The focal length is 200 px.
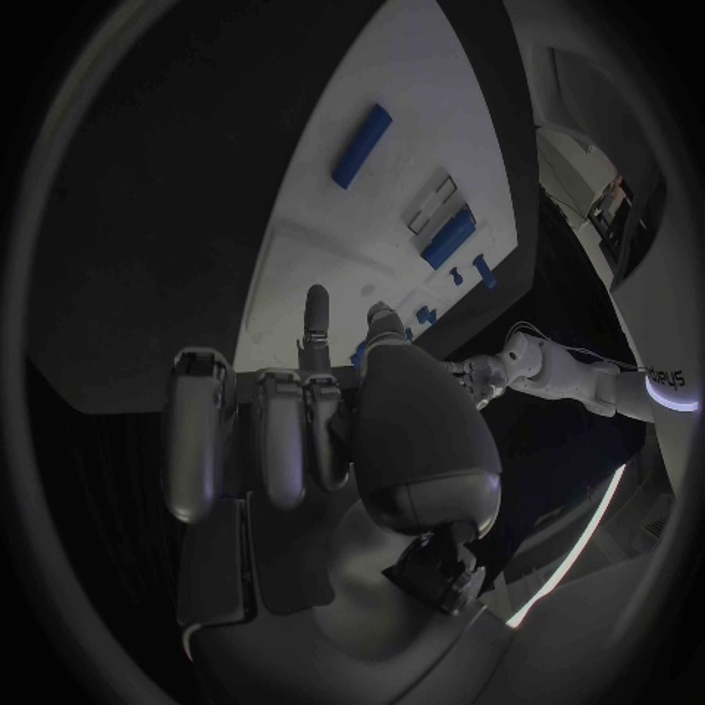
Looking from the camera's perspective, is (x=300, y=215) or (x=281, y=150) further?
(x=300, y=215)

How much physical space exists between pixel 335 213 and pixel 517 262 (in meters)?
0.46

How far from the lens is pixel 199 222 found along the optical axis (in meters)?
0.11

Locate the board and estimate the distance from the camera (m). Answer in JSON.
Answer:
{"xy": [369, 250], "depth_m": 0.198}

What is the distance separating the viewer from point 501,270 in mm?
352

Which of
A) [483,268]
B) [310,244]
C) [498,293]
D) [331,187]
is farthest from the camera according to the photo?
[498,293]

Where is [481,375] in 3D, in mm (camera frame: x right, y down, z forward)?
(296, 41, 381)

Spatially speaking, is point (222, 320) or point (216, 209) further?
point (222, 320)

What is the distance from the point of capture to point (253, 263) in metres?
0.16

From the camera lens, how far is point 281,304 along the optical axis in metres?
0.21

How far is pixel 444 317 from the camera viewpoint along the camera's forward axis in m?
0.43

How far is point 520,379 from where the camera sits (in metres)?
0.37

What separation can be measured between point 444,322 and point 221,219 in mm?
477

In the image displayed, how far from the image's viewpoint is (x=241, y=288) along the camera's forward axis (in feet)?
0.58

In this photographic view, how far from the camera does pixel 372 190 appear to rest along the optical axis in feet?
0.47

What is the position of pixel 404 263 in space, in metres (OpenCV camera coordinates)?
(0.071, -0.089, 0.233)

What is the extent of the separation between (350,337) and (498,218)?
0.918ft

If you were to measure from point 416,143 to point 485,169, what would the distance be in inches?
3.99
